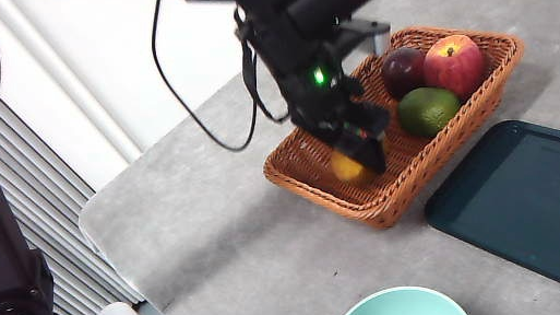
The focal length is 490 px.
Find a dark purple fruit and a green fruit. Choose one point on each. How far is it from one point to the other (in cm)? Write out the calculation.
Dark purple fruit: pixel (403, 67), depth ≈ 59.8 cm
Green fruit: pixel (427, 108), depth ≈ 54.5 cm
Offset across the image ≈ 6.6 cm
Depth offset = 59.8 − 54.5 = 5.3 cm
Straight-line distance = √(offset across the image² + depth offset²) = √(6.6² + 5.3²) = 8.5 cm
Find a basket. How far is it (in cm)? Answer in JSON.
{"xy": [296, 166], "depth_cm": 60.7}
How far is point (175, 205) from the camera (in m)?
0.706
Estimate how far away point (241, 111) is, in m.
0.807
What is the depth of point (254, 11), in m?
0.408
